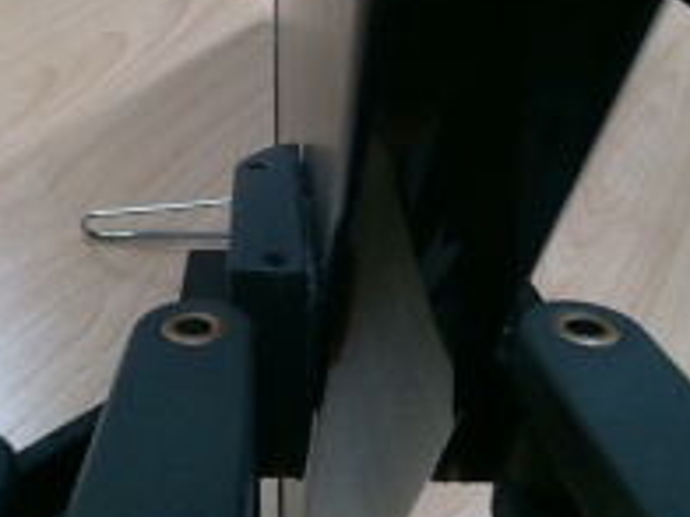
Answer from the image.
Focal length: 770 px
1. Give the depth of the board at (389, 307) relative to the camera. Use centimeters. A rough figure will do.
about 7 centimeters
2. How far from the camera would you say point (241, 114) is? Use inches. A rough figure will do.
about 13 inches
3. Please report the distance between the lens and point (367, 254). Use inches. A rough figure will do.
about 3 inches
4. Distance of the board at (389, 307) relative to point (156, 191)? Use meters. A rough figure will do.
about 0.24 meters
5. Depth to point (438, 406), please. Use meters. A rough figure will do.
about 0.08 meters
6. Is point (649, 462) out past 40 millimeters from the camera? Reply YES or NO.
YES
